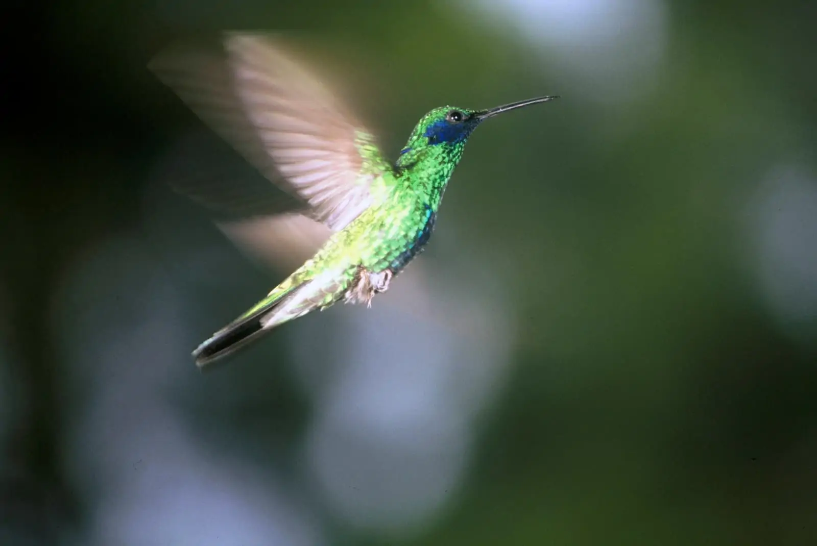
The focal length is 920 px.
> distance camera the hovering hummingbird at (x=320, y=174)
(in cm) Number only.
28.1
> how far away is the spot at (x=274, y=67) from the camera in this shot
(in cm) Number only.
25.8
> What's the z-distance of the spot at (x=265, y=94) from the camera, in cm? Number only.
25.7
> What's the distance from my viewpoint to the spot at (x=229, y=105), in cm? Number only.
25.9
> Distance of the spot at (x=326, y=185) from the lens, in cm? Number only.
28.5
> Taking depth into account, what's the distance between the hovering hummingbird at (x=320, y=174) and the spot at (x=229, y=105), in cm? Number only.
3.6
